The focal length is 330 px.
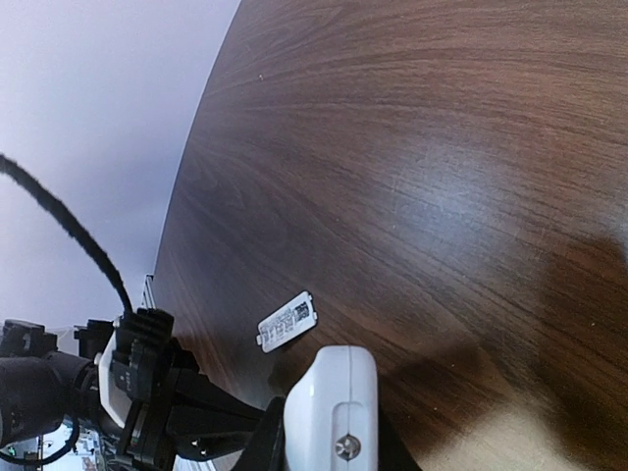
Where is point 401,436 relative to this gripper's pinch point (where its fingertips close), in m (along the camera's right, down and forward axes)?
(0.039, 0.044, 0.046)

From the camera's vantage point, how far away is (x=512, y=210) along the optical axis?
0.390 feet

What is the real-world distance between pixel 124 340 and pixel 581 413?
0.618 feet

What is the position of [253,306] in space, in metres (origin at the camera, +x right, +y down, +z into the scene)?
(-0.054, 0.060, 0.268)

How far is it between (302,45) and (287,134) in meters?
0.097

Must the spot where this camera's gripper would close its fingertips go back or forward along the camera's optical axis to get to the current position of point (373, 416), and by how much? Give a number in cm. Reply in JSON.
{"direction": "back", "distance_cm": 3.0}

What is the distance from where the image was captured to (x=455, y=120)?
0.146 meters

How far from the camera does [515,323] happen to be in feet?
0.360

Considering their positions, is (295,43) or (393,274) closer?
(393,274)

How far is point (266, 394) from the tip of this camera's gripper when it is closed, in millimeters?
163

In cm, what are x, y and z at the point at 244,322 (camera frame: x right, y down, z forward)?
(-6.4, 7.6, 27.6)

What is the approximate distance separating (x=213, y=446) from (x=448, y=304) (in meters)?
0.186

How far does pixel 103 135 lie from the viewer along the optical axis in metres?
0.524

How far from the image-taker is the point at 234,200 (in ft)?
1.104

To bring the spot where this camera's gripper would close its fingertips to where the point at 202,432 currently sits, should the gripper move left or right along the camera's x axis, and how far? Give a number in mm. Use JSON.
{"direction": "left", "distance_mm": 71}

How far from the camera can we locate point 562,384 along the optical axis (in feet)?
0.292

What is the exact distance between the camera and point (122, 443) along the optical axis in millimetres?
146

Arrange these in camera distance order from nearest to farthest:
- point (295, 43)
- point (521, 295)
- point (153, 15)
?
point (521, 295), point (295, 43), point (153, 15)

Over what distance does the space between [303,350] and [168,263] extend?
40.6 cm

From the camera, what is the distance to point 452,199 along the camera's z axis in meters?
0.142

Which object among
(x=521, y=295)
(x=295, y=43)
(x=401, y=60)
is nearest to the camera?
(x=521, y=295)

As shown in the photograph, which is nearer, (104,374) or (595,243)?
(595,243)

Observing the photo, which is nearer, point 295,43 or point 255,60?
point 295,43

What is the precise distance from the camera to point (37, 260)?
51.8 cm

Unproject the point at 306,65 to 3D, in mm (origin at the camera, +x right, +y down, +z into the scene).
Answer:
(-11, -149, 270)

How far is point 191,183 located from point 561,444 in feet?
1.699

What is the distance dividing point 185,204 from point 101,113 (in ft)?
0.893
